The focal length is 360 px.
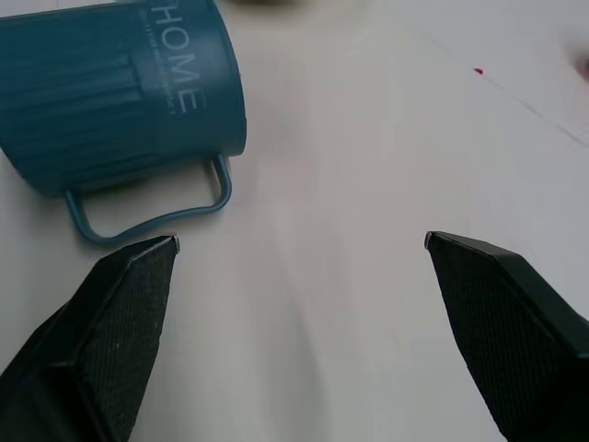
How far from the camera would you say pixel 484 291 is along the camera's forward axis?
0.243 ft

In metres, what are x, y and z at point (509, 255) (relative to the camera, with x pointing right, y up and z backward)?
(0.045, -0.007, -0.074)

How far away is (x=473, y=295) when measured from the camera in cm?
7.8

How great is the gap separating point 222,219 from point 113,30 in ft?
0.292

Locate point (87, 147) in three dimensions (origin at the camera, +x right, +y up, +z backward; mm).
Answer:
(-75, 27, -134)

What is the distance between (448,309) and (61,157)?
139 mm

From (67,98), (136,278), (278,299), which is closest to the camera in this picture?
(136,278)

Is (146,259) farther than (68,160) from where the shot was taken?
No

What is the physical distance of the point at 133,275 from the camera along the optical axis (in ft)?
0.240

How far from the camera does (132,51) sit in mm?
132

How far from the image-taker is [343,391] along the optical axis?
0.531 ft

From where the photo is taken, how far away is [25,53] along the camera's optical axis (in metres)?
0.123

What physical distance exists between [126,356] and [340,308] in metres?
0.125

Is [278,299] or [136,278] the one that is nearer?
[136,278]

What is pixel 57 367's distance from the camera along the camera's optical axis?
0.178 feet

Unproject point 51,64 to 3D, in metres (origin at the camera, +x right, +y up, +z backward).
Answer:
(-0.083, 0.054, -0.125)

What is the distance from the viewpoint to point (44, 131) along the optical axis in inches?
4.97

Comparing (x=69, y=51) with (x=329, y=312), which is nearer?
(x=69, y=51)

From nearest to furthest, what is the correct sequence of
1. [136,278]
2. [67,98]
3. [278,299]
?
1. [136,278]
2. [67,98]
3. [278,299]

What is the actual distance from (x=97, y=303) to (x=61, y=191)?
104mm

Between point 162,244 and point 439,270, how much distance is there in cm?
7.3

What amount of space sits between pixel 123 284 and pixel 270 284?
0.367 ft

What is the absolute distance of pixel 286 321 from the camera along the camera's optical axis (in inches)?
6.77
